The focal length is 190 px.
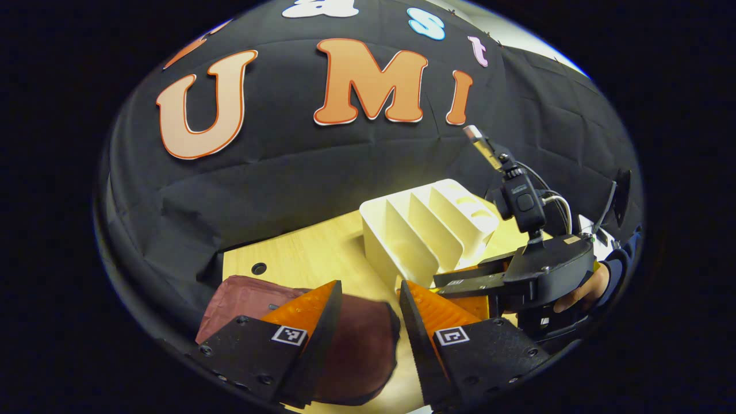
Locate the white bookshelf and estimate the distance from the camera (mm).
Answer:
[428,229], 493 mm

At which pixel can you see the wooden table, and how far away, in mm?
(305, 256), 558 mm

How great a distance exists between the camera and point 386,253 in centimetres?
38.0

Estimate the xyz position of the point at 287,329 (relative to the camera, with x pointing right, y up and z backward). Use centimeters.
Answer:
(-3.7, -6.3, -6.4)

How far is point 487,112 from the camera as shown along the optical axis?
26.87 inches

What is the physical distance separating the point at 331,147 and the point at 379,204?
229 mm

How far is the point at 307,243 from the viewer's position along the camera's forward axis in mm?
605

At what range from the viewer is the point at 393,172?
66.8cm

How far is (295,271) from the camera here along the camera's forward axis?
1.653ft

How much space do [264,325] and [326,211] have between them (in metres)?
0.600

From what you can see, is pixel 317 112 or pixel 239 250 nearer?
pixel 317 112

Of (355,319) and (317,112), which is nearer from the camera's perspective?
(355,319)

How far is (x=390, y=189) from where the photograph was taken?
725mm

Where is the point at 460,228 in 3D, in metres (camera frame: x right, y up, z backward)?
(0.256, -0.051, -0.449)

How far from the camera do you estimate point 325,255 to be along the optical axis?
563mm

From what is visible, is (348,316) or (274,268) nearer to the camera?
(348,316)

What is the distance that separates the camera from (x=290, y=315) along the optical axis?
0.085m

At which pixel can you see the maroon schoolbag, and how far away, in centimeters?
[351, 345], 25.0 centimeters

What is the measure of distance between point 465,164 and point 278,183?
2.903ft

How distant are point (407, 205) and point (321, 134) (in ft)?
1.114
